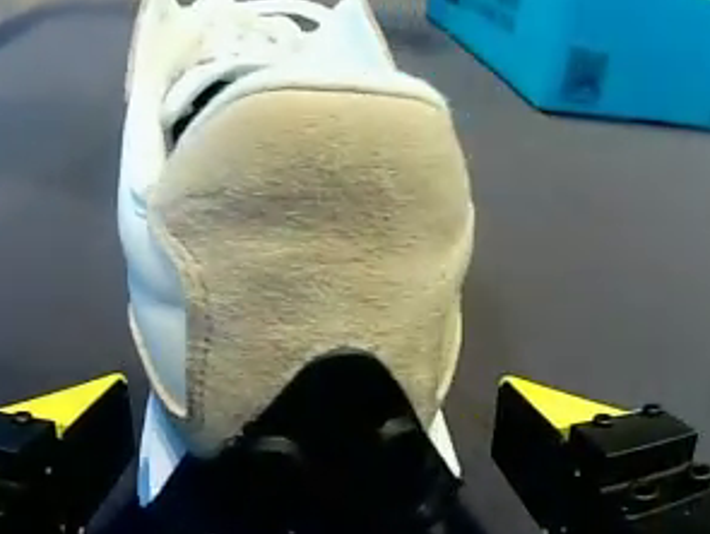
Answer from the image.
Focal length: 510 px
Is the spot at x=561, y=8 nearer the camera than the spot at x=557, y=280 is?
No.
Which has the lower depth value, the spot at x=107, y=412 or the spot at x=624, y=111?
The spot at x=107, y=412.
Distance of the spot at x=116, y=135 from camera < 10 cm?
No.
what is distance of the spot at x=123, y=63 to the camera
41.4 cm.
